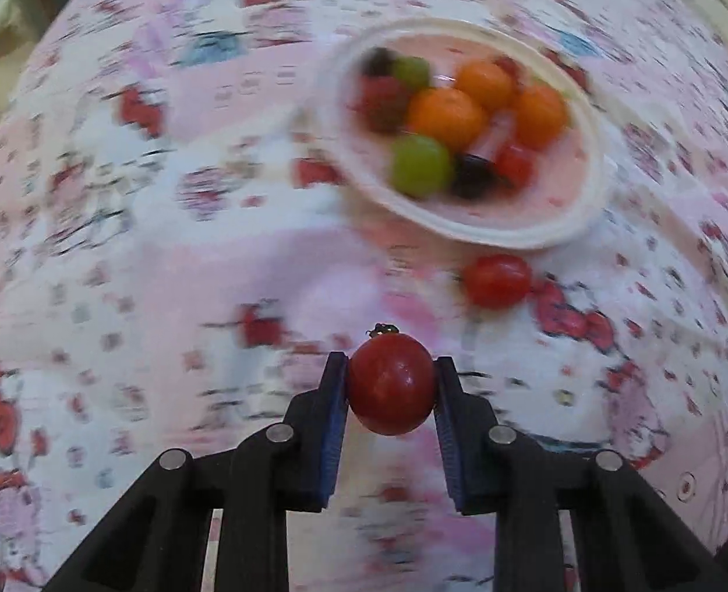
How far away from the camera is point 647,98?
0.705ft

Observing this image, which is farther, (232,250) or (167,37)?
(167,37)

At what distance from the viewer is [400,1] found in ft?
0.759

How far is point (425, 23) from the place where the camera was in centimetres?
21.2

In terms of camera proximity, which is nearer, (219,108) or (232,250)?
(232,250)

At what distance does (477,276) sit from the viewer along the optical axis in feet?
0.538

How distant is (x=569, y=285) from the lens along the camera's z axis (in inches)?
7.14

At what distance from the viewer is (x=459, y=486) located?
0.069 metres

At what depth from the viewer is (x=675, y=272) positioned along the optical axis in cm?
17.8

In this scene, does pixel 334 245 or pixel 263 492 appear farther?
pixel 334 245

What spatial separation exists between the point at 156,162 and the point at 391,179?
14.6 cm

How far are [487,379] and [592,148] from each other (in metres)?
0.172

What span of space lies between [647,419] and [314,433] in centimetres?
17.8

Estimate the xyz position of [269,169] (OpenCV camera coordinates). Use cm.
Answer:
(-5.2, -6.8, 18.2)

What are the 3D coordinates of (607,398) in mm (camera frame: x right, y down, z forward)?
(122, 54, 146)

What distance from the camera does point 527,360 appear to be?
0.162 meters

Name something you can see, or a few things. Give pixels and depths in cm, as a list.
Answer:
- bedspread [153, 263]: 15.1 cm
- dark red cherry tomato [391, 393]: 10.2 cm

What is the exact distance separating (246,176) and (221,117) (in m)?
0.054
